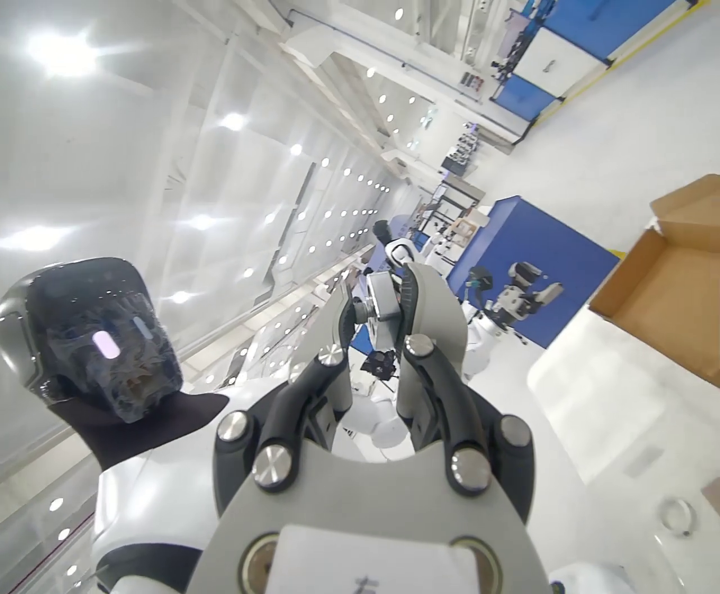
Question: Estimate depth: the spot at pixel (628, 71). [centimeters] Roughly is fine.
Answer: I'd say 274cm.

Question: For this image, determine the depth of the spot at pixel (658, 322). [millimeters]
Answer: The spot at pixel (658, 322) sits about 500mm away.

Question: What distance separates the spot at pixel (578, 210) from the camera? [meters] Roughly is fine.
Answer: Roughly 2.35m.

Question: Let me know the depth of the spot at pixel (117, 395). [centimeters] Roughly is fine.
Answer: Depth: 31cm.

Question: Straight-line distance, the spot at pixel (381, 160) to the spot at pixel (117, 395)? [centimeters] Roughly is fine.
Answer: I'd say 734cm.

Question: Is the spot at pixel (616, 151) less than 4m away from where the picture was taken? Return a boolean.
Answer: true

